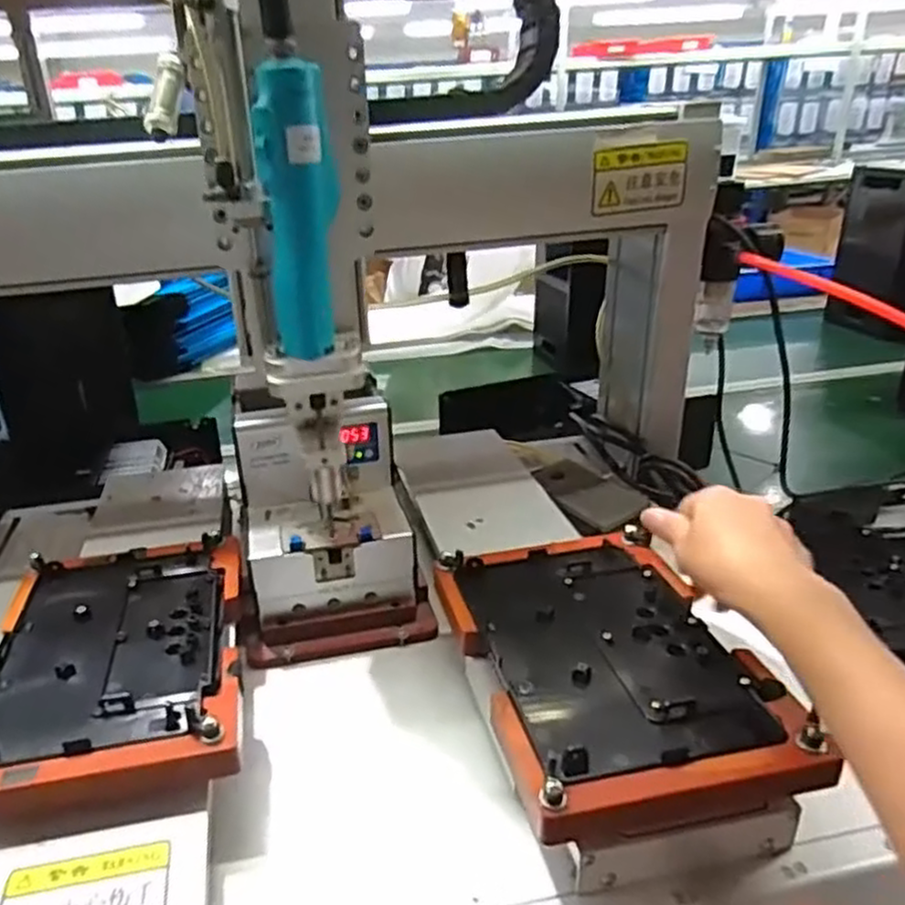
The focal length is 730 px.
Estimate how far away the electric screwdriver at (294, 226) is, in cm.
43.5
